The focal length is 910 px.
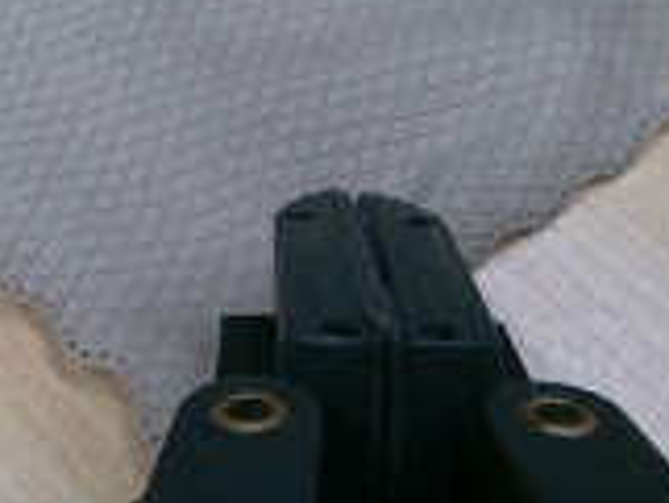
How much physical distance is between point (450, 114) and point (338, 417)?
0.201 ft

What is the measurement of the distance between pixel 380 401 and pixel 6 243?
63mm

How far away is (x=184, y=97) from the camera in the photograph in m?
0.113

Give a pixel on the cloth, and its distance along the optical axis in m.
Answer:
[230,10], 0.132 m

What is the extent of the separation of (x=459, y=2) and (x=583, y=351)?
0.180 feet

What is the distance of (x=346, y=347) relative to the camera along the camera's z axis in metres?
0.076

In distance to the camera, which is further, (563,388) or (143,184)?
(143,184)

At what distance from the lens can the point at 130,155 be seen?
10.7cm

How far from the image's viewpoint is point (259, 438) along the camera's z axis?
6.7 centimetres

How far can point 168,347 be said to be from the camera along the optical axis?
9.5 cm

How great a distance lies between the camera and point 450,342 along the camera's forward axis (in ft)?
0.251

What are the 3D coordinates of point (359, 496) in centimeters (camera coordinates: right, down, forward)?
(0.2, 2.1, 7.9)

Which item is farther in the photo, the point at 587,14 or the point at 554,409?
the point at 587,14

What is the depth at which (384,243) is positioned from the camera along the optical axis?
9.3 cm

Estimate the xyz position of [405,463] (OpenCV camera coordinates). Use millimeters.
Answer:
(6, 18, 77)

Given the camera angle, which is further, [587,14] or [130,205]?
[587,14]

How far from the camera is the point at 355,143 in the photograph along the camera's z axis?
0.109 m

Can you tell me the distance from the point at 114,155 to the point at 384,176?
0.106ft
